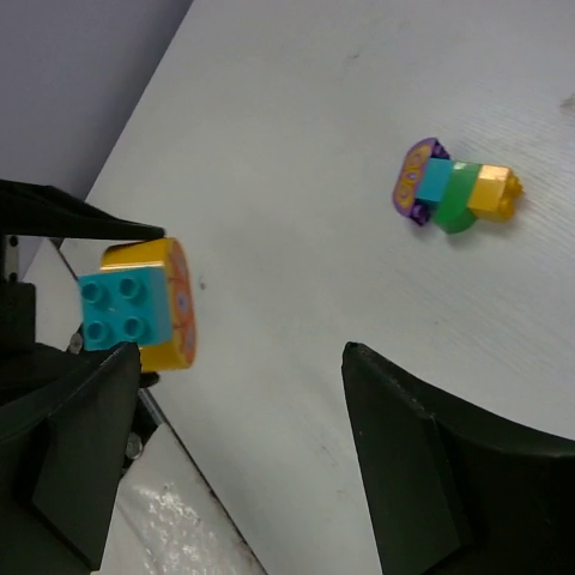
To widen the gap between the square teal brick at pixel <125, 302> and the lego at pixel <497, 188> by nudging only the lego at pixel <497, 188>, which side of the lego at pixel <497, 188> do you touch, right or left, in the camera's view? left
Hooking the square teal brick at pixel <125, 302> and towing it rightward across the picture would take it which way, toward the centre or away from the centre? toward the centre
